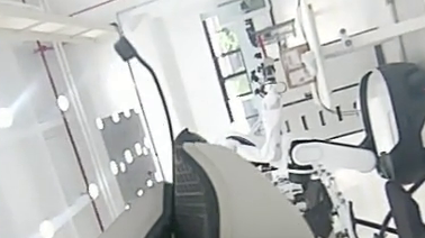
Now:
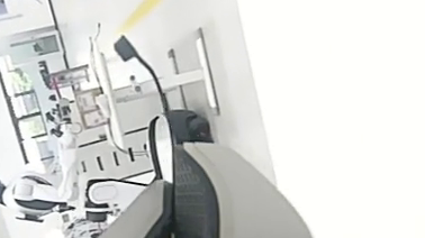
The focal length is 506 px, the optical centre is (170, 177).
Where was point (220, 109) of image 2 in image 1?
out of view
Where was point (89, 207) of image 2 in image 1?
[292, 168]
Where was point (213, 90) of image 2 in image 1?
out of view
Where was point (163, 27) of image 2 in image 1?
out of view
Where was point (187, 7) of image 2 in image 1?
out of view
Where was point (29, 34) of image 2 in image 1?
out of view
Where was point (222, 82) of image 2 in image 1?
out of view
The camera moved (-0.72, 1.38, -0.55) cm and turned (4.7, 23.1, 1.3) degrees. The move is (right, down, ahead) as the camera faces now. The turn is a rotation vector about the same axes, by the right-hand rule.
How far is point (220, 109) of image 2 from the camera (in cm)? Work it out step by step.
Match in image 1: out of view, so can't triangulate
Depth ≈ 289.4 cm
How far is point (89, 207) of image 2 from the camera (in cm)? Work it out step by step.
Match in image 1: (292, 168)
Lens distortion: small
Without the rotation = (292, 168) rotated by (-4.7, -23.1, -1.3) degrees = (85, 210)
Disparity in x = 85 - 89 = -4 px, too small to triangulate
Depth ≈ 341.0 cm
